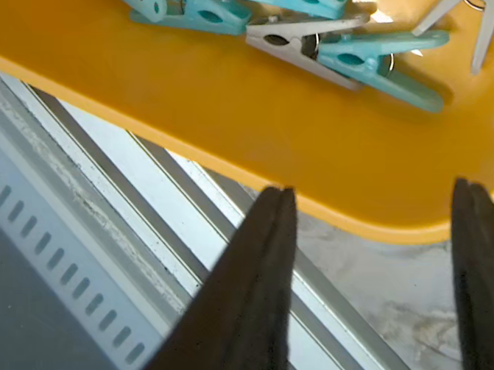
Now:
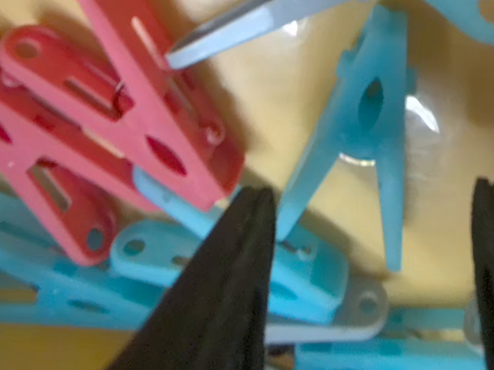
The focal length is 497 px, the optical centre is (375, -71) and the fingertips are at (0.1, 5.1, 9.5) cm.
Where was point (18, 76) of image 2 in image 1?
out of view
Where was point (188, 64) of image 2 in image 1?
out of view
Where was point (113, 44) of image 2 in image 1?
out of view
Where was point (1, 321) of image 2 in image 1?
[165, 23]
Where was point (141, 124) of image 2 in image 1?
out of view
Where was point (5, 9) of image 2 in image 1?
out of view
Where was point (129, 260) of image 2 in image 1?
out of view
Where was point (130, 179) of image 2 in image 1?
out of view
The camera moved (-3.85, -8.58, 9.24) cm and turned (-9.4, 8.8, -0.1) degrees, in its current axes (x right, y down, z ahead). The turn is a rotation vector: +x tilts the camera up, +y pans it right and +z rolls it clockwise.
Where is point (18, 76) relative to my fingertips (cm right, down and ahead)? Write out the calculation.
Match in image 1: out of view, so can't triangulate
Depth by eye ≈ 10.4 cm
Right of the camera ≈ -7.5 cm
Down from the camera ≈ 2.9 cm
Offset = (right, down, depth) - fingertips = (-7.5, 2.9, 10.4) - (0.1, 5.1, 9.5) = (-7.6, -2.2, 0.9) cm
Between the fingers? no
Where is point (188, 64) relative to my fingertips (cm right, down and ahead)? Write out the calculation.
Match in image 1: out of view, so can't triangulate
Depth by eye ≈ 10.5 cm
Right of the camera ≈ -4.0 cm
Down from the camera ≈ 2.7 cm
Offset = (right, down, depth) - fingertips = (-4.0, 2.7, 10.5) - (0.1, 5.1, 9.5) = (-4.1, -2.4, 1.0) cm
Between the fingers? no
